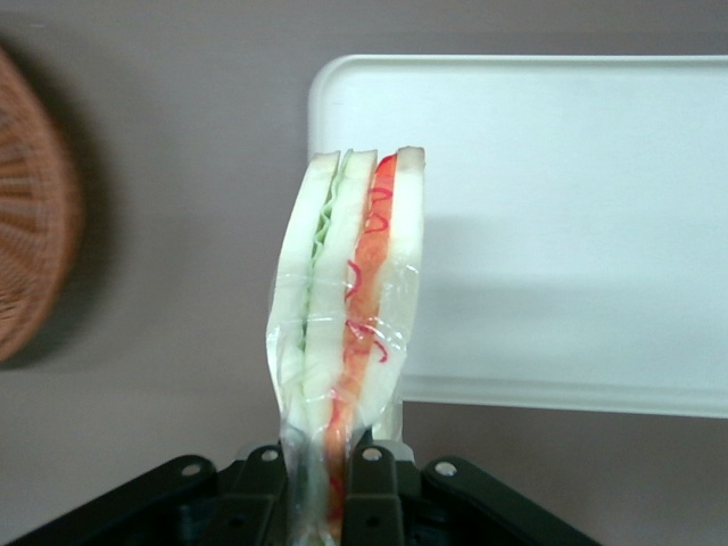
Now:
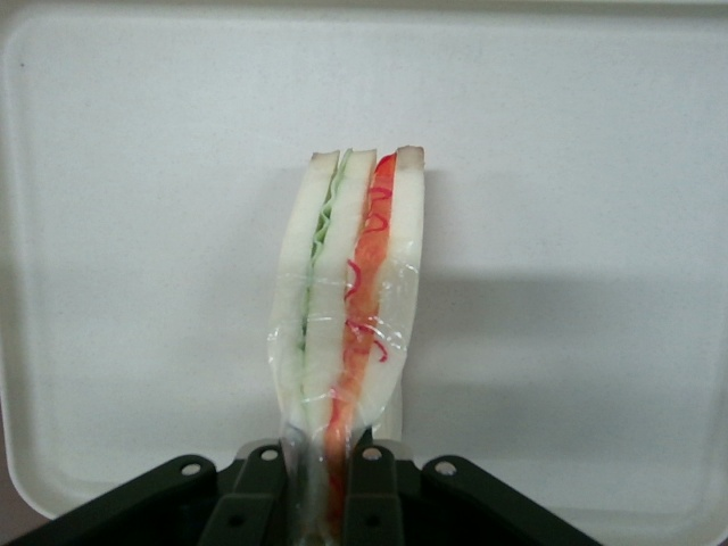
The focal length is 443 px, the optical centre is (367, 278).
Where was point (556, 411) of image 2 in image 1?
[671, 323]
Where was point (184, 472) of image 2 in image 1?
on the gripper
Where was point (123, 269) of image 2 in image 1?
hidden
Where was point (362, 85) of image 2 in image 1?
[554, 111]
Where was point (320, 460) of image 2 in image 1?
moved
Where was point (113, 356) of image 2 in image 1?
hidden
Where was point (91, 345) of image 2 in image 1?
hidden
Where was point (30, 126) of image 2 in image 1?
[336, 139]
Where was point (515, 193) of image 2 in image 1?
[651, 179]
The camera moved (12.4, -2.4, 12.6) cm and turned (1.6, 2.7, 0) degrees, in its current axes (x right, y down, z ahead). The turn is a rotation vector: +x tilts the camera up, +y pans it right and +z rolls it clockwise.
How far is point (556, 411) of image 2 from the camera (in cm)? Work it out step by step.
Same point in image 1: (671, 323)
Lens distortion: small
Without the rotation = (671, 323) rotated by (-1.6, -2.7, 0) degrees = (642, 334)
Disparity in x = 642 - 556 = 86 px
Pixels from centre = 642 - 367 = 275 px
Depth = (focal length * move right - pixels from centre * move ahead) / disparity = (443 * 12.4 - 275 * 12.6) / 86 = (5493.2 - 3465) / 86 = 2028.2 / 86 = 23.6 cm
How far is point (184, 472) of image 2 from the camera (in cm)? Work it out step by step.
Same point in image 1: it moves with the camera, so can't triangulate
Estimated depth ~ 10.7 cm
